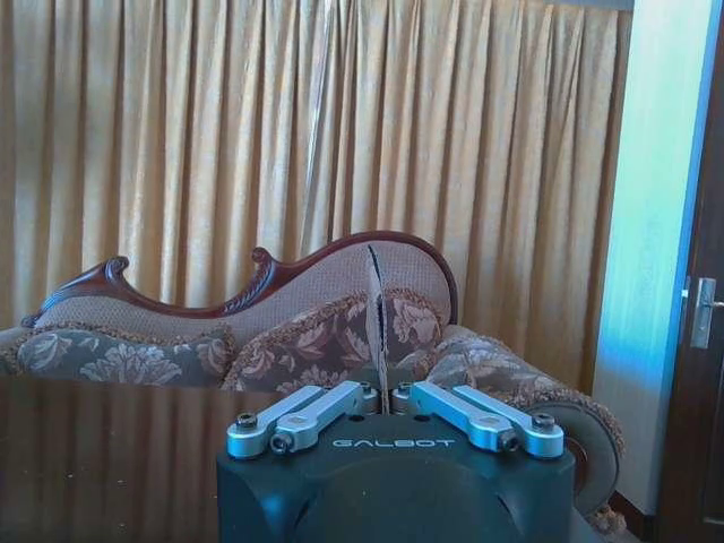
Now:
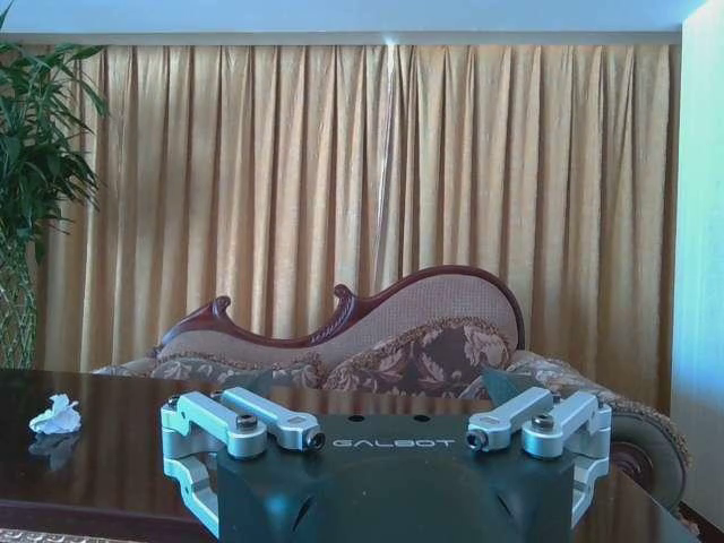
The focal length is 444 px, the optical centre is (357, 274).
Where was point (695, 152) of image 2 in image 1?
[638, 123]
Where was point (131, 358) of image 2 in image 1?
[9, 324]
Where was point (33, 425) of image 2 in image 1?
out of view
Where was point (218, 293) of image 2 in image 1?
[121, 252]
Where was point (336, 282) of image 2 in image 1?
[257, 244]
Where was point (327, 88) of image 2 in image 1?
[254, 20]
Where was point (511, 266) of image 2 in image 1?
[448, 235]
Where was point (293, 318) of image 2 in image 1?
[209, 284]
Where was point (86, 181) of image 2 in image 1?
out of view
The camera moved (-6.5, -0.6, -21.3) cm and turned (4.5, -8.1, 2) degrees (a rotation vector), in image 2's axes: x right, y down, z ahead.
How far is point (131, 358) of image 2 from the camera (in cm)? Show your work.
In image 1: (9, 324)
Lens distortion: small
Corrected for the turn = (9, 324) rotated by (-4.5, 8.1, -2) degrees = (100, 364)
Parallax in x = 100 − 131 = -31 px
Pixels from centre = 100 − 357 = -257 px
Depth = (focal length × move right − pixels from centre × move ahead) ÷ parallax = (444 × (-6.5) − (-257) × (-21.3)) ÷ (-31) = (-2886 − 5474.1) ÷ (-31) = -8360.1 ÷ (-31) = 269.7 cm
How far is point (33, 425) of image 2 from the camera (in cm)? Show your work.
In image 1: out of view, so can't triangulate
Depth ≈ 55.6 cm
